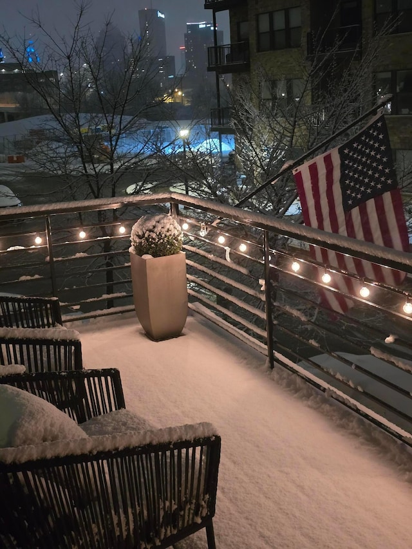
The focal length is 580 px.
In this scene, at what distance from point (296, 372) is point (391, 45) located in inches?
553

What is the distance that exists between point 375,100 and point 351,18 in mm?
5021

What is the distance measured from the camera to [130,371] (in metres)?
4.35

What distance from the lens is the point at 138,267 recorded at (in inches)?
192

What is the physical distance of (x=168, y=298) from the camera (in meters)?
4.87

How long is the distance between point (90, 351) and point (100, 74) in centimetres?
967

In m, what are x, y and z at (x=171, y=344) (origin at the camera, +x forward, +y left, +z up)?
(4.86, 0.29, -0.58)

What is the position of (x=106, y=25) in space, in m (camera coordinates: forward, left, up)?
(13.60, 2.32, 5.80)

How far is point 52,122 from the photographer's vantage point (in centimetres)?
1378

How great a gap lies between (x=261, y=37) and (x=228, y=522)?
18.7 metres

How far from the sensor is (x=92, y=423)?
8.41ft

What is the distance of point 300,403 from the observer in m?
3.76

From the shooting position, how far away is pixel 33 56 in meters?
12.5

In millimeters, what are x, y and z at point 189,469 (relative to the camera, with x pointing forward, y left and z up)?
(2102, 59, -702)

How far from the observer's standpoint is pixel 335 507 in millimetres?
2764

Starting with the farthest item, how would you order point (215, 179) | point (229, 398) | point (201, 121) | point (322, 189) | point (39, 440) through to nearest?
point (201, 121)
point (215, 179)
point (322, 189)
point (229, 398)
point (39, 440)

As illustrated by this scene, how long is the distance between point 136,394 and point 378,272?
191cm

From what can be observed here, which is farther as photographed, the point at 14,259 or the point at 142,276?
the point at 14,259

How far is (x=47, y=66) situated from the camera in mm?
12703

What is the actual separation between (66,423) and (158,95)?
12583 millimetres

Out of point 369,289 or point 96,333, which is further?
point 96,333

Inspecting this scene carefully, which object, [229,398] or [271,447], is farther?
[229,398]

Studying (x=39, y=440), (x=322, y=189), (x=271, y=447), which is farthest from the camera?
(x=322, y=189)
